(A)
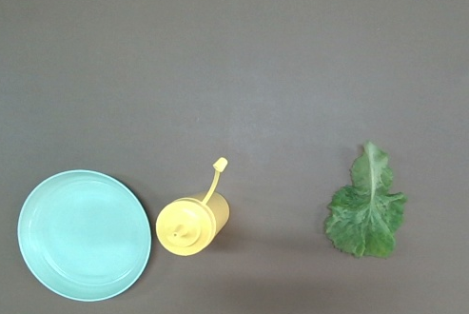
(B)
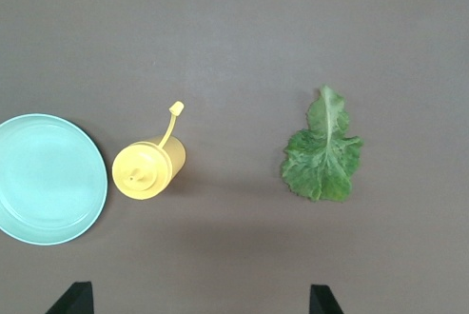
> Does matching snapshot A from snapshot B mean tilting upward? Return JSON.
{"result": "yes"}
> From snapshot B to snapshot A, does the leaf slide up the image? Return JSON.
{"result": "no"}
